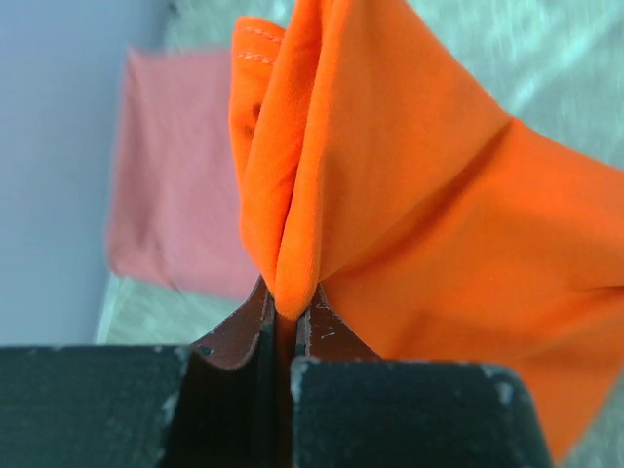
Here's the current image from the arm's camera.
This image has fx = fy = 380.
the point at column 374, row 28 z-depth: 0.12 m.
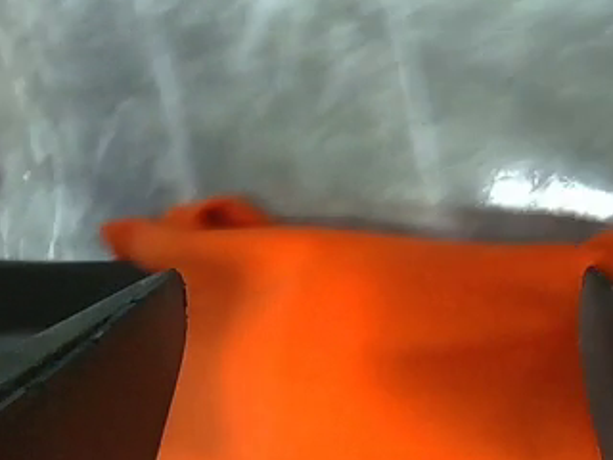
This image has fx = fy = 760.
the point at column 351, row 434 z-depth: 0.19 m.
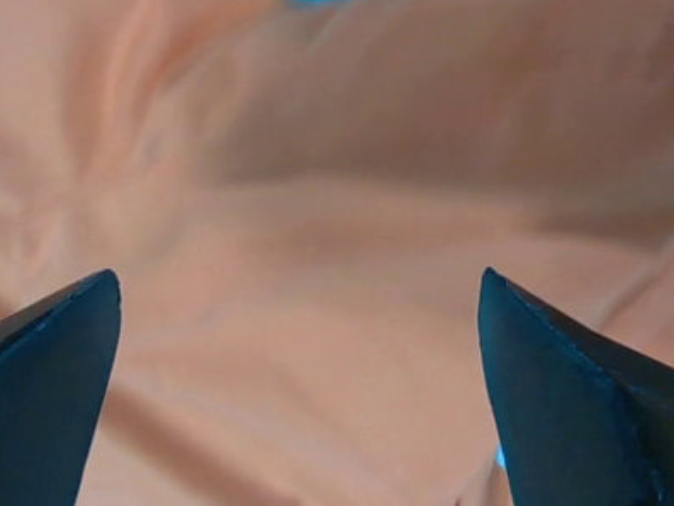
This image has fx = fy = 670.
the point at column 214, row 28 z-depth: 0.17 m.
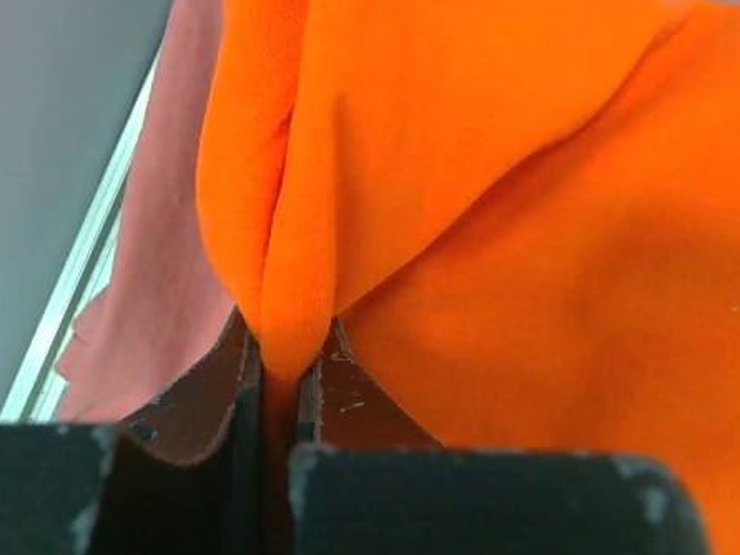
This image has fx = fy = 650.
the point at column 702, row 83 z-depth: 0.18 m.
